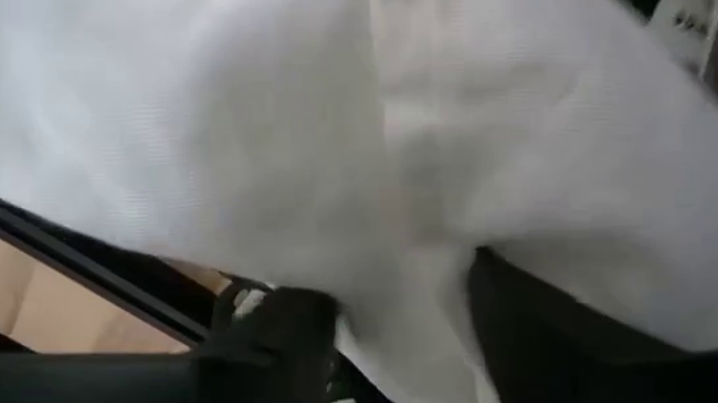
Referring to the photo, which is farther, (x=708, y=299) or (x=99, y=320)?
(x=99, y=320)

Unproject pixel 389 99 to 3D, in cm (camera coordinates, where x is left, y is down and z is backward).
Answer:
(-0.6, -2.2, -9.0)

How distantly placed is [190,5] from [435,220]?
6.8 centimetres

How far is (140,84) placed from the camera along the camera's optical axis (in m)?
0.088

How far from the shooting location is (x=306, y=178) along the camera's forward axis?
91 mm

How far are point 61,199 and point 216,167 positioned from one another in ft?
0.125

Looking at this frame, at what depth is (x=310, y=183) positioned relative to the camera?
0.092 m

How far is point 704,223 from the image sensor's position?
86 millimetres

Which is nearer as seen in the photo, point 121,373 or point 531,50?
point 121,373

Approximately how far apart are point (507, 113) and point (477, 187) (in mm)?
16

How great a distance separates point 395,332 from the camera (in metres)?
0.104

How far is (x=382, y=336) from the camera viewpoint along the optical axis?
0.343 feet

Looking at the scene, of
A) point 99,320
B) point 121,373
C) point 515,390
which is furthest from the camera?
point 99,320

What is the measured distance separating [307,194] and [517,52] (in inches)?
2.00

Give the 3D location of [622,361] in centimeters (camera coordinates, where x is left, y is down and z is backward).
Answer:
(-3.4, 2.0, -5.4)

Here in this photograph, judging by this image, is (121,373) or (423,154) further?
(423,154)

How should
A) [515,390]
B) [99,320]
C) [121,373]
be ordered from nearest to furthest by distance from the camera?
[121,373] → [515,390] → [99,320]

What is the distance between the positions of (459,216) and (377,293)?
0.085ft

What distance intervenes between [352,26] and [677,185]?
7.3 centimetres

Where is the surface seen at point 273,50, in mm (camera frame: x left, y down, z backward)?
(17, -30, -86)

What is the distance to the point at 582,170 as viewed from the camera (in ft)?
0.281

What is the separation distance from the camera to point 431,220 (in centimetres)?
9.6

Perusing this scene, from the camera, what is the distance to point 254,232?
0.093 meters
